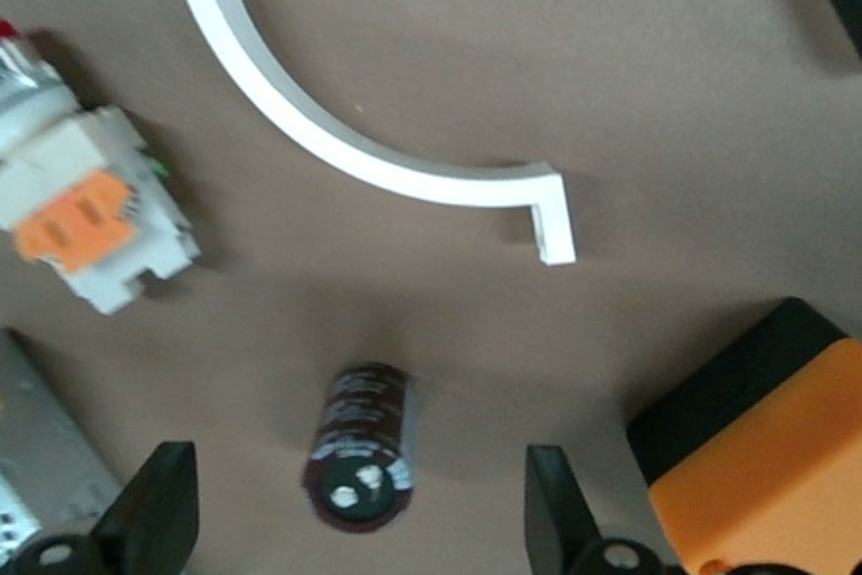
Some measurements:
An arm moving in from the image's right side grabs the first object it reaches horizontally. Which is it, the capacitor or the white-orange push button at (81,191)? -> the capacitor
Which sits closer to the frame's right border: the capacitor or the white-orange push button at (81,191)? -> the capacitor
